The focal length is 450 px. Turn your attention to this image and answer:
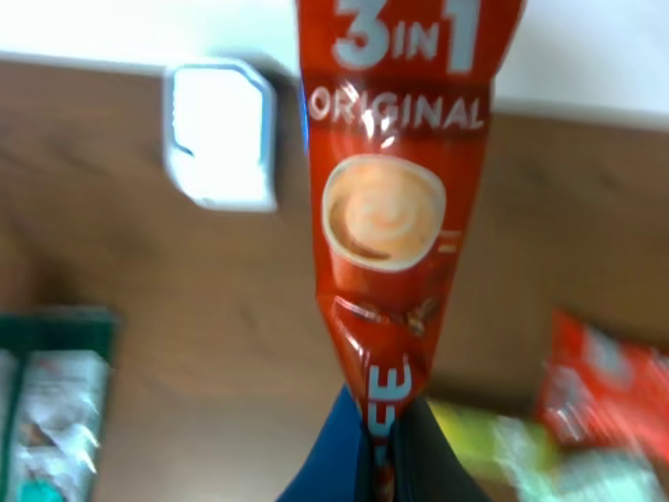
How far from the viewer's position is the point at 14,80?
1.828ft

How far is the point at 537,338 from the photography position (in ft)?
1.473

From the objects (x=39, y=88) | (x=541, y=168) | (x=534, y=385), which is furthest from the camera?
(x=39, y=88)

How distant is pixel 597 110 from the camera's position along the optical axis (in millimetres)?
506

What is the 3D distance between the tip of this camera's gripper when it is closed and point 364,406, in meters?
0.020

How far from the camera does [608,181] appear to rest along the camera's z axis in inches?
19.17

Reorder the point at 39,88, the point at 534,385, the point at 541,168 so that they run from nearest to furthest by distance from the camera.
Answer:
the point at 534,385 → the point at 541,168 → the point at 39,88

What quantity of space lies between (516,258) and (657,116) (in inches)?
9.84

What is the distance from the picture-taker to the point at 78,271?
1.618ft

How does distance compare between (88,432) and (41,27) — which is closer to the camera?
(88,432)

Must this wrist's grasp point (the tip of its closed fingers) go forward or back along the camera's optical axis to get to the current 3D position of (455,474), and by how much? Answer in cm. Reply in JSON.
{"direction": "back", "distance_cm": 3.7}

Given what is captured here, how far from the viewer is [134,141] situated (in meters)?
0.528

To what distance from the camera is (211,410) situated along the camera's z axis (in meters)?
0.450

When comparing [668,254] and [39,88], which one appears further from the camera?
[39,88]

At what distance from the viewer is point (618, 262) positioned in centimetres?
46.4

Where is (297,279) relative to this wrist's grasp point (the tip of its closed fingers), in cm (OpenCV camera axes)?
(-4.5, -0.5, 38.4)

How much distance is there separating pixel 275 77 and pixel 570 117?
0.348 metres

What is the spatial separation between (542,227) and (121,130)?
0.486 metres

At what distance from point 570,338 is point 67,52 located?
649mm

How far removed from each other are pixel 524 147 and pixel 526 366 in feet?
0.802

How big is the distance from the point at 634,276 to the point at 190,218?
19.02 inches

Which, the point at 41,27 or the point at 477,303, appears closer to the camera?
the point at 477,303

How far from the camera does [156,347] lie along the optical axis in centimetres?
46.9

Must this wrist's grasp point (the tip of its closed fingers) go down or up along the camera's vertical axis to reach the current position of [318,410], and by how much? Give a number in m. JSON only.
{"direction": "down", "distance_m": 0.121}

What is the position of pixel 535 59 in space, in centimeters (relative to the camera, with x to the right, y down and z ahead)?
(20.5, -19.5, 44.2)

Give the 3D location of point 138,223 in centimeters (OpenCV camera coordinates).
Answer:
(-20.9, -2.9, 50.3)

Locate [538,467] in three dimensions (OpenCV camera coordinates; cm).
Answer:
(19.4, 20.6, 41.3)
